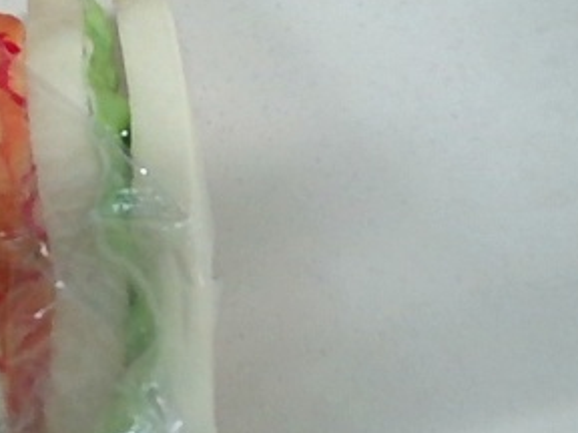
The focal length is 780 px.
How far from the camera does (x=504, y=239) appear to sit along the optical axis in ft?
0.70

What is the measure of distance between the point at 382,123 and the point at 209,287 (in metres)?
0.06

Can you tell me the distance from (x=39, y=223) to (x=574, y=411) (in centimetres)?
17.3

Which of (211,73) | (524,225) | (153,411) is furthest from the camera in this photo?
(524,225)

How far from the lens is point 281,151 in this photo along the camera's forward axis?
20.1cm

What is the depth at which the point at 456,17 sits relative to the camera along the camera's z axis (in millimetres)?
198

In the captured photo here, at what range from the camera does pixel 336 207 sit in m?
0.21

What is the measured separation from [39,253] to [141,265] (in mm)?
15

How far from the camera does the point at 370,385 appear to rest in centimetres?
22.1

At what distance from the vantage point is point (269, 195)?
0.666ft

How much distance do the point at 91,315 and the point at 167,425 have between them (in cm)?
1.9

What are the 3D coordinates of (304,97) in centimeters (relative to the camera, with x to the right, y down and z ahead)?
(0.3, -3.0, 19.8)

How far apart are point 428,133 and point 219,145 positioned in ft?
0.17

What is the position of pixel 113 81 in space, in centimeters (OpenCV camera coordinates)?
(-3.1, -2.4, 13.5)

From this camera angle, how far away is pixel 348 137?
20.2cm

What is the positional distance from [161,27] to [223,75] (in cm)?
5.2

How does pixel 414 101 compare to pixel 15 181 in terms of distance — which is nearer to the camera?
pixel 15 181

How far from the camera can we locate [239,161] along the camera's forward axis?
20.0cm

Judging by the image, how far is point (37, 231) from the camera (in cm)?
11.2

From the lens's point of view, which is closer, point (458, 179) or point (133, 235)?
point (133, 235)

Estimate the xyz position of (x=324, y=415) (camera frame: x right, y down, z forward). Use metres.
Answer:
(0.009, 0.056, 0.221)

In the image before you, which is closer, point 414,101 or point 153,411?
point 153,411

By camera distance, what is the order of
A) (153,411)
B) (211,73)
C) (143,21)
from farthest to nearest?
(211,73) → (143,21) → (153,411)
